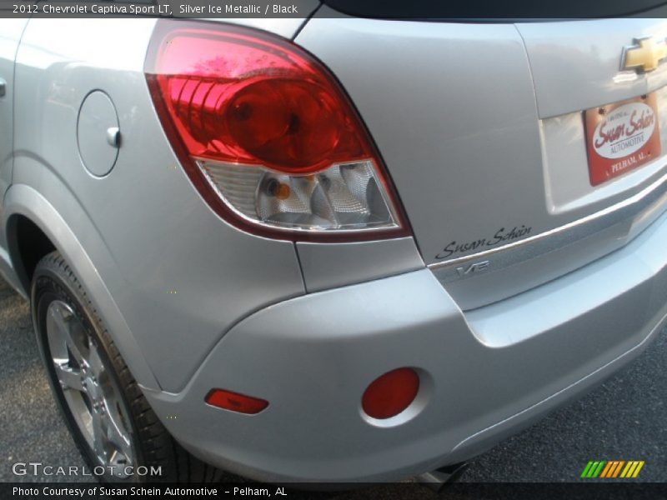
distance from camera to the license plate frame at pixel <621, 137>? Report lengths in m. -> Roughly 2.350 m.
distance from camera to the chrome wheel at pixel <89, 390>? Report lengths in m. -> Roughly 2.659 m.
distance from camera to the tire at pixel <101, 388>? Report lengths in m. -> Roughly 2.565 m.
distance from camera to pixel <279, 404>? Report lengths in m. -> Roughly 2.093 m.
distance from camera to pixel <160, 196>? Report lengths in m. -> Roughly 2.075 m.
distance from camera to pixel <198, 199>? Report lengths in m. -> Roughly 2.039 m.
